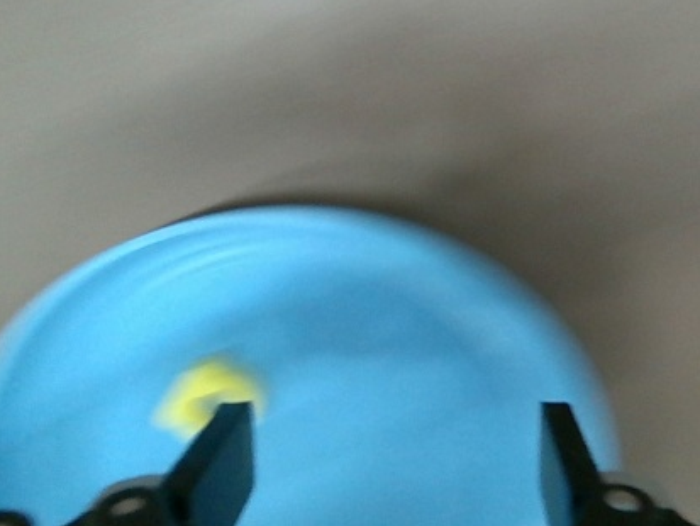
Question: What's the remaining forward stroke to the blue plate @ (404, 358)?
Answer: ~4.9 cm.

